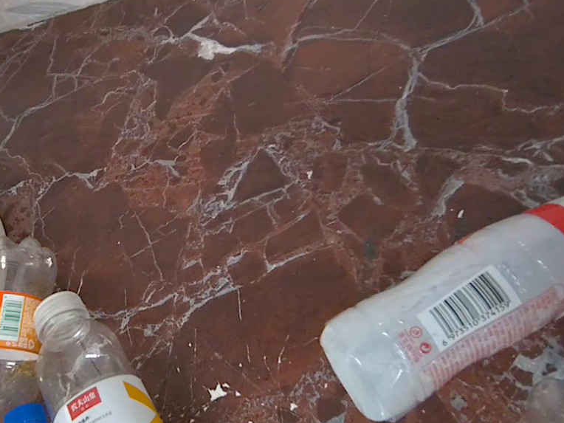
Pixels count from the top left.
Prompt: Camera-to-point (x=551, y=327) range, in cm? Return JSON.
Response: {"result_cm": 33.1}

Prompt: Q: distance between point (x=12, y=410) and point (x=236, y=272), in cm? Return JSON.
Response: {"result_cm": 18.9}

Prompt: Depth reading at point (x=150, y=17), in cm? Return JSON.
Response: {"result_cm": 51.3}

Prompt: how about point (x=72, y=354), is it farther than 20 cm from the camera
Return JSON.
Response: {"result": true}

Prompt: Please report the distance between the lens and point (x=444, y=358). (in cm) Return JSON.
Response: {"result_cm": 28.4}

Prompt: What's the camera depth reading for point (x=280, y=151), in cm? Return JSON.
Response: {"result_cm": 41.3}

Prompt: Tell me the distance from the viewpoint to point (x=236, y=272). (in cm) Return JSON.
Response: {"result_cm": 38.0}

